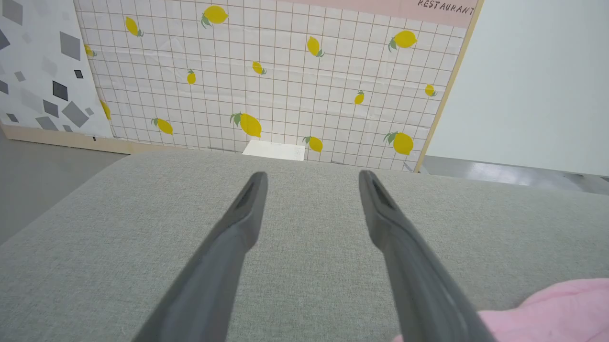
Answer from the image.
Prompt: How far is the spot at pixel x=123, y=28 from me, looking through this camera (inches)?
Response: 28.1 inches

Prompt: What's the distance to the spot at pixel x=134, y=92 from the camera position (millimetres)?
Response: 836 millimetres

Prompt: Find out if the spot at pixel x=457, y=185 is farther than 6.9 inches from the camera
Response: yes

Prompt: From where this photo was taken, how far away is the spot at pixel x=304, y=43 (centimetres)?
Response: 72.6 centimetres

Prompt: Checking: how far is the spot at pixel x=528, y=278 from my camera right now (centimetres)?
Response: 23.5 centimetres

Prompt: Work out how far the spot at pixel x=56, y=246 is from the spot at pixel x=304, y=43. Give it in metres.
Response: 0.742 metres

